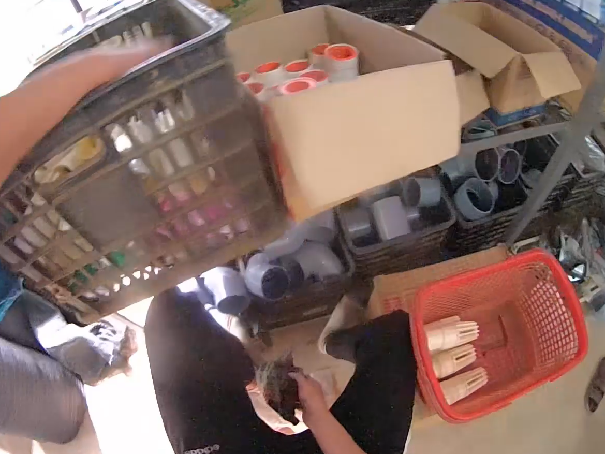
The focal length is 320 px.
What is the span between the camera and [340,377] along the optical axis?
1.04m

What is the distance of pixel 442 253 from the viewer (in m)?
0.95

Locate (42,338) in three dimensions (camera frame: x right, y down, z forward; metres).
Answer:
(-1.107, 0.491, 0.983)

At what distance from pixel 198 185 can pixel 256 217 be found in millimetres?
96

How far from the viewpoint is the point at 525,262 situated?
0.67 m

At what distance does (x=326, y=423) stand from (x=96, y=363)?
1.09 meters

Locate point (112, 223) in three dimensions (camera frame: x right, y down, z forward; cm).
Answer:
(-19.9, -0.4, 29.5)

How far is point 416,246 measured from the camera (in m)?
0.95

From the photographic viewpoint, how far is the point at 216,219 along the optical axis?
365 millimetres

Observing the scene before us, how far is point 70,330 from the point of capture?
3.451 feet

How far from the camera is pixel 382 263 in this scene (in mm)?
982

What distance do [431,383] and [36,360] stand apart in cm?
142.8

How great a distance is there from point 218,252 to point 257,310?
0.55 m

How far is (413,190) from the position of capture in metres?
0.95

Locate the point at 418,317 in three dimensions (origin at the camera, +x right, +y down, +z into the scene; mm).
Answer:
(245, 186, 621)

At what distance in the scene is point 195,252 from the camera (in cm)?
39.0

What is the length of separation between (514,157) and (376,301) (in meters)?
0.71

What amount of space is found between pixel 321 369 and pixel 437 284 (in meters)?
0.59
